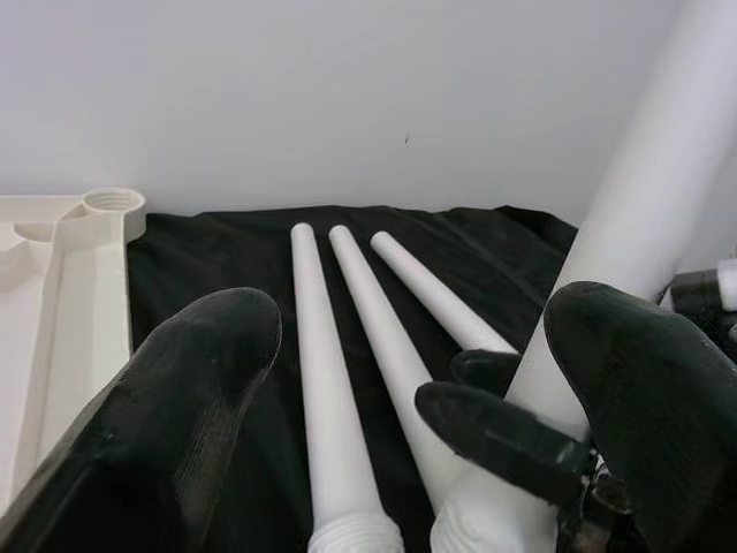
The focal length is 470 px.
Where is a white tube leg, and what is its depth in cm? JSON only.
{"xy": [464, 325], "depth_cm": 40.2}
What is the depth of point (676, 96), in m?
0.149
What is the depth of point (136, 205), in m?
0.475
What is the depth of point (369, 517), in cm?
22.4
